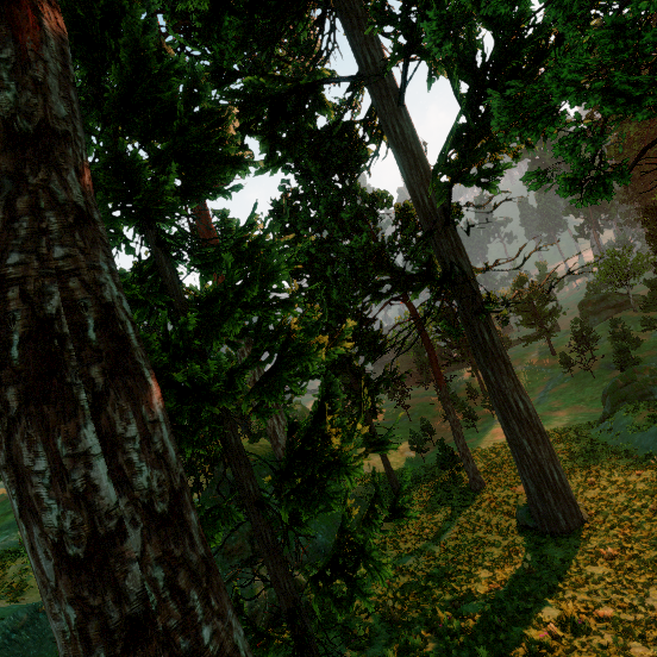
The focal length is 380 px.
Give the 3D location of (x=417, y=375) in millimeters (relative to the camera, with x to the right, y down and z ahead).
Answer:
(16765, 8700, 70753)

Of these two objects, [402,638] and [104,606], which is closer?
[104,606]

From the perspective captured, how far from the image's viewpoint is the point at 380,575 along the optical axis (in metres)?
5.31

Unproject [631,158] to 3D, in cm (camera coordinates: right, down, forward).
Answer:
(5132, -2876, 6117)

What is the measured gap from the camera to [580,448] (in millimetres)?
25541

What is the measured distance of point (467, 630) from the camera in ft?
35.4

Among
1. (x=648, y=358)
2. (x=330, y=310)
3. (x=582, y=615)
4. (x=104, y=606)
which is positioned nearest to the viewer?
(x=104, y=606)

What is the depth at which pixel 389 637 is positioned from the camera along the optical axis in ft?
37.2

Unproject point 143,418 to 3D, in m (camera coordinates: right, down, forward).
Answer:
(-1.00, 0.48, 2.13)

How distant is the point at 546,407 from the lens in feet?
139

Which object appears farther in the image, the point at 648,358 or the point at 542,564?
the point at 648,358

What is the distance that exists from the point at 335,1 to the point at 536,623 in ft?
80.8

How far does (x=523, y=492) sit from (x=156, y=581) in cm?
2458

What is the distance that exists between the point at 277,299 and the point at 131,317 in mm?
3671

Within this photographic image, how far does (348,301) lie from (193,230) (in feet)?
58.4

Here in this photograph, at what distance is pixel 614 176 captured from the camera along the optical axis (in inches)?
295

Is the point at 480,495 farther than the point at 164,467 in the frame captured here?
Yes

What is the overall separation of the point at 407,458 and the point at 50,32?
43851 millimetres

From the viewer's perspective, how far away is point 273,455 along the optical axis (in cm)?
2611

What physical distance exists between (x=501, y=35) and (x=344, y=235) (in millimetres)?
13173

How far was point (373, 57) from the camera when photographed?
54.7ft

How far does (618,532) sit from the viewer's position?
48.4 feet

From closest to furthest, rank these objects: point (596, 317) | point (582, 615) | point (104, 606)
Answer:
1. point (104, 606)
2. point (582, 615)
3. point (596, 317)
